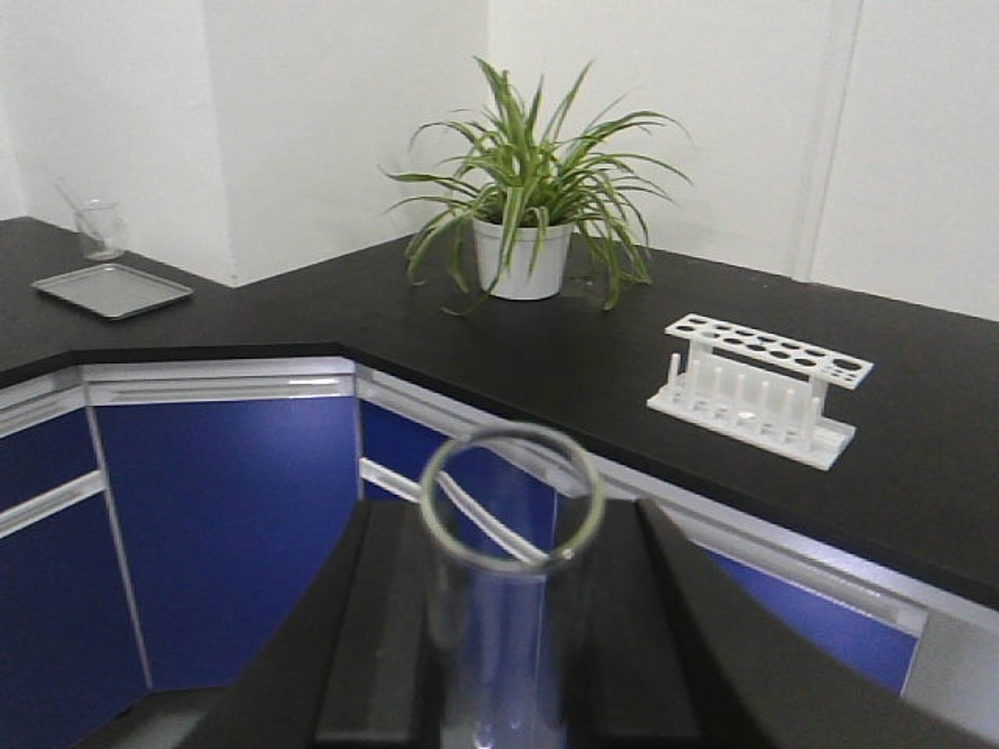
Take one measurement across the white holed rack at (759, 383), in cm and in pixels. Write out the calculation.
Physical span ≈ 13.2 cm
Opposite edges: (742, 440), (774, 334)
Span in pixels = √((774 - 742)² + (440 - 334)²) = 111 px
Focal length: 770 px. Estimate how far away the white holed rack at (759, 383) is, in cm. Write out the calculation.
Distance = focal length × physical span / span in pixels = 770 × 13.2 / 111 = 91.6 cm
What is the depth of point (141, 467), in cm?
116.7
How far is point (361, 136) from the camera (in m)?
1.417
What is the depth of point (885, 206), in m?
1.289
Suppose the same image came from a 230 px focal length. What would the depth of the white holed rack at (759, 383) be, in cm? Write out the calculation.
Distance = focal length × physical span / span in pixels = 230 × 13.2 / 111 = 27.4 cm
